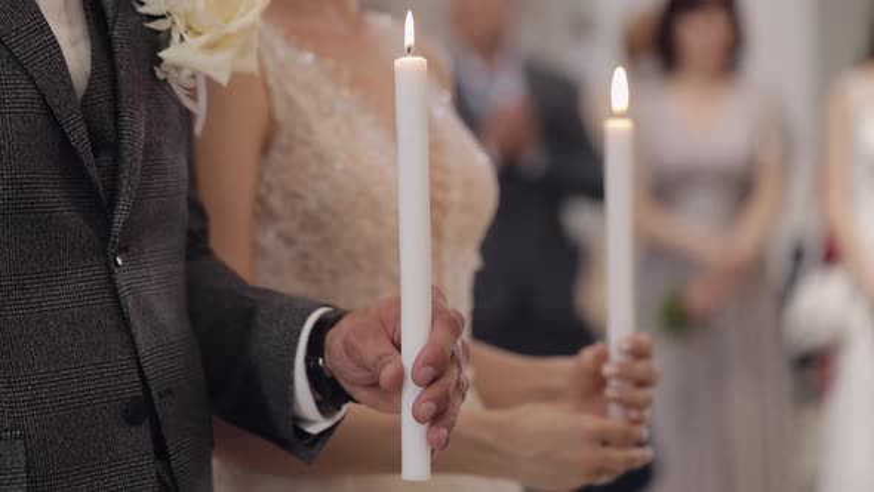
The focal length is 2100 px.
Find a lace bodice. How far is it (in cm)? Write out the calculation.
Pixel: (356, 190)
Edges: (264, 74), (468, 300)
Span in the image = √((468 − 264)² + (300 − 74)²) = 304 px
Physical span ≈ 25.6 cm
Distance from the camera = focal length × physical span ÷ span in the image = 2100 × 25.6 ÷ 304 = 176.8 cm
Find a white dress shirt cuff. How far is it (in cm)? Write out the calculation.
Pixel: (305, 390)
Edges: (307, 319), (314, 433)
Span in the image = √((314 − 307)² + (433 − 319)²) = 114 px
Physical span ≈ 8.5 cm
Distance from the camera = focal length × physical span ÷ span in the image = 2100 × 8.5 ÷ 114 = 156.6 cm
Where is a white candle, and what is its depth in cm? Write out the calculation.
Pixel: (412, 243)
Edges: (412, 17), (417, 479)
Span in the image = √((417 − 412)² + (479 − 17)²) = 462 px
Physical span ≈ 29.3 cm
Distance from the camera = focal length × physical span ÷ span in the image = 2100 × 29.3 ÷ 462 = 133.2 cm
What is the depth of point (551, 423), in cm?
172.9
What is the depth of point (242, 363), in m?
1.60
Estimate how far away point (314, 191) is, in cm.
175.9
